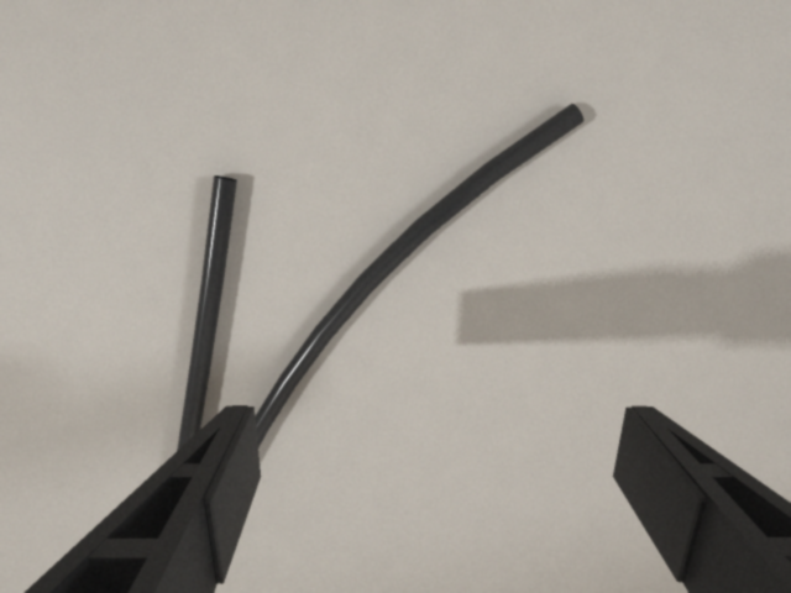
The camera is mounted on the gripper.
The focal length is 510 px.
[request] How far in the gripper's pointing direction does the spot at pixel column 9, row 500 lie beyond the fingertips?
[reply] 4.8 cm.
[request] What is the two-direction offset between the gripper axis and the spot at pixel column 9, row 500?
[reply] Left: 13.0 cm, down: 5.6 cm.
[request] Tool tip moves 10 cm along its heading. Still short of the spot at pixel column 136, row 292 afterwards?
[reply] No.
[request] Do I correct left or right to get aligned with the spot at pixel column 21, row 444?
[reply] Left.
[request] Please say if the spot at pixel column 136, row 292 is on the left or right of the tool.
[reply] Left.
